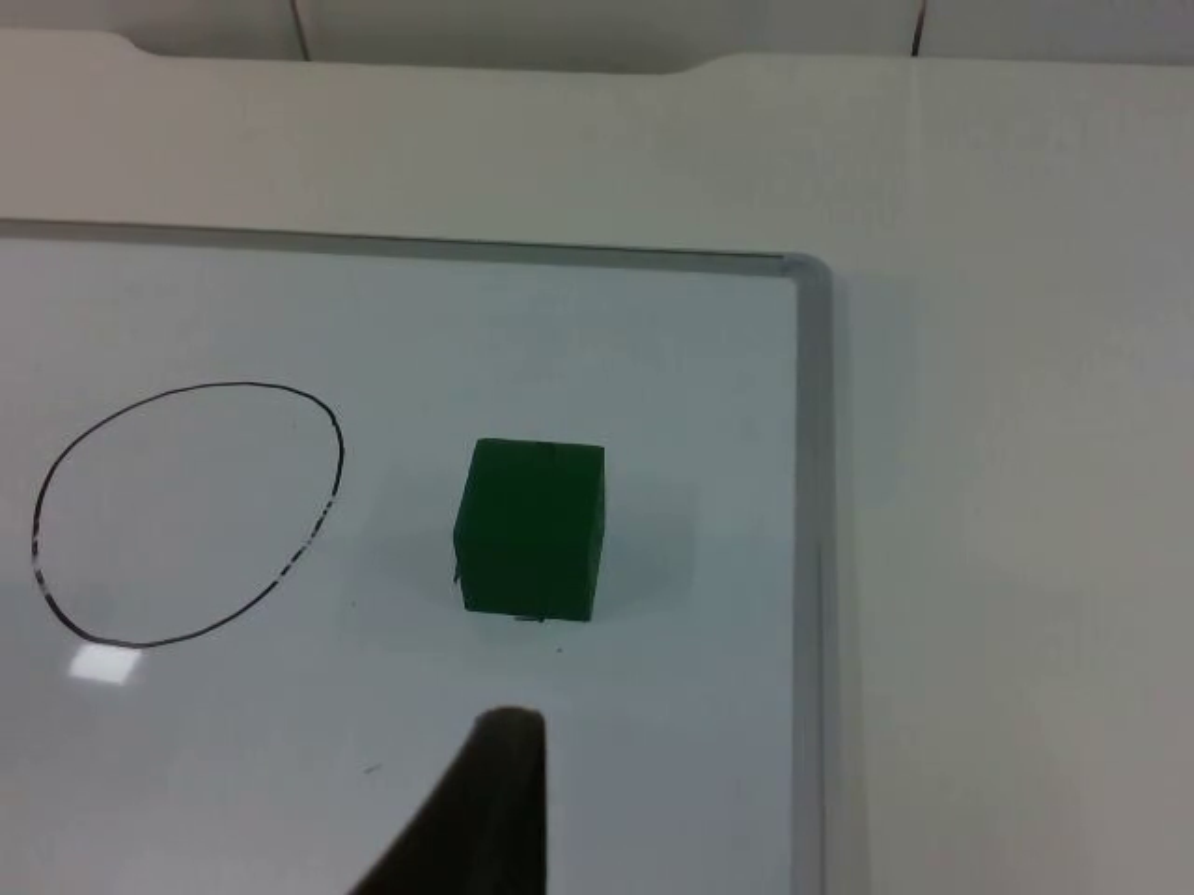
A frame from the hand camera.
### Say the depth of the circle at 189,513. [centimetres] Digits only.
47.4

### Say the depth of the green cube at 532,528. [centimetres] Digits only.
39.5

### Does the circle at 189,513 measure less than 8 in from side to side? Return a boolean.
True

